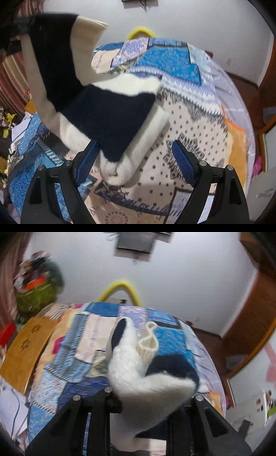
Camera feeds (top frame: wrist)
Operator: The patchwork bedspread near (189, 124): more than 4.8 in from the lens or not?
Robot: Yep.
Operator: Point (168, 200): more than 3 in from the lens or not?
Robot: Yep.
Operator: Point (208, 108): more than 19 in from the lens or not?
Robot: Nope.
